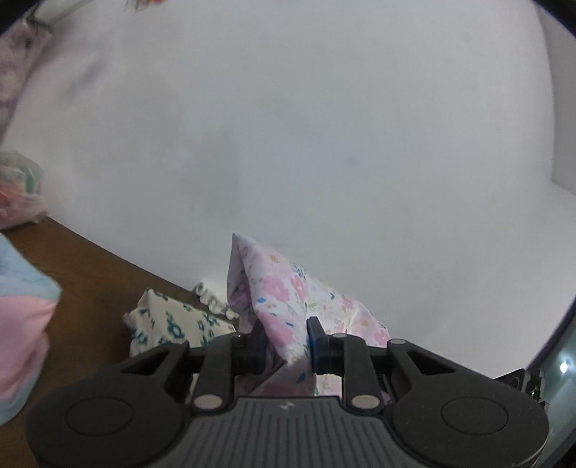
(1) The brown table seen at (90, 277) or the spot at (426, 341): which one is nearer the camera?
Solution: That's the brown table seen at (90, 277).
(2) What's the z-distance of the spot at (351, 221) from the camera in centimetres? No need to be exact.
Solution: That's 60 centimeters.
(3) is the spot at (178, 134) nearer to camera compared to the spot at (304, 430)
Write 1 for yes and 0 for no.
Solution: 0
(4) What is the depth value of the spot at (62, 198) in centimetres? No need to be exact.
Solution: 31 centimeters, roughly.
(5) The spot at (329, 81): more than 73 centimeters from the lens or not? Write 1 for yes and 0 for no.
Solution: 0
(6) Let me know whether the spot at (323, 153) is farther from the camera than 100 centimeters. Write 1 for yes and 0 for no.
Solution: 0
